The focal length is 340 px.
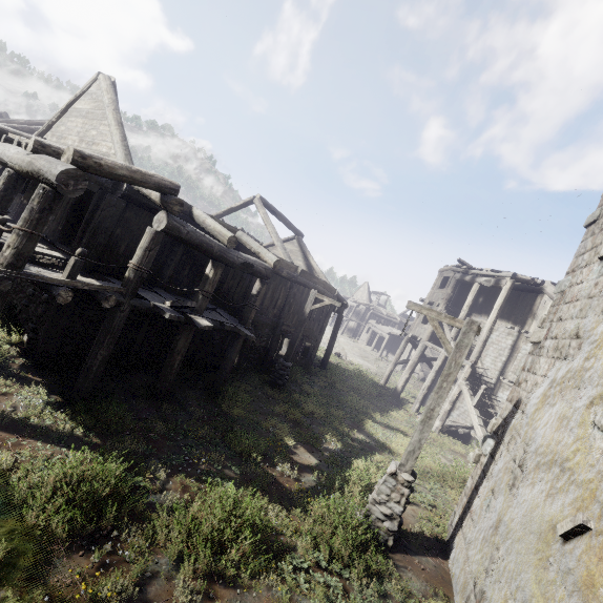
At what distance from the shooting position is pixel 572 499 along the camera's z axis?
423cm

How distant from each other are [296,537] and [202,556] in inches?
83.6

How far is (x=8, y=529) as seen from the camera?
166 inches

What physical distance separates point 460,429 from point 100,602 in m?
19.6

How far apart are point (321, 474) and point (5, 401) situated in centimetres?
775

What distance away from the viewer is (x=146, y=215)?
10094mm

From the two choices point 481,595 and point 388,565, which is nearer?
point 481,595

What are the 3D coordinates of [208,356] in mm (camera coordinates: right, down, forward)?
(-3932, 2323, 13971)

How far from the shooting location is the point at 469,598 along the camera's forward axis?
5722mm

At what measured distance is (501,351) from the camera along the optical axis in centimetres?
2048

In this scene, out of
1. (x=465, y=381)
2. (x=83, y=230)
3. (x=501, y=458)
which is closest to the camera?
(x=501, y=458)

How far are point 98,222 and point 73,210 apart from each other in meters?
2.13

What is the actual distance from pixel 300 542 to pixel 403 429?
12148mm

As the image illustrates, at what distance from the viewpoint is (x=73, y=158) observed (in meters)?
6.46

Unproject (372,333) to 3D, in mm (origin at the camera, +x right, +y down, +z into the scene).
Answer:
(8814, 4048, 42631)

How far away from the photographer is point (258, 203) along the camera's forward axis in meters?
19.4

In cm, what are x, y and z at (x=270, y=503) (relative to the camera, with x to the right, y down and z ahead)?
(-69, 444, 734)

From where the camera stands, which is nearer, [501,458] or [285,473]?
[501,458]

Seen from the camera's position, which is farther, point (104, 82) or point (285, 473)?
point (104, 82)

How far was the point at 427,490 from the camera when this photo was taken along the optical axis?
11001mm

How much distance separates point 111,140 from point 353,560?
12620 mm

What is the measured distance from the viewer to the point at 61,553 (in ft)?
14.5

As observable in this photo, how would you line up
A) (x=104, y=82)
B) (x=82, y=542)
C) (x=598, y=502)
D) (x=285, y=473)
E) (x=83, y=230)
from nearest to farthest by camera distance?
(x=598, y=502), (x=82, y=542), (x=285, y=473), (x=83, y=230), (x=104, y=82)
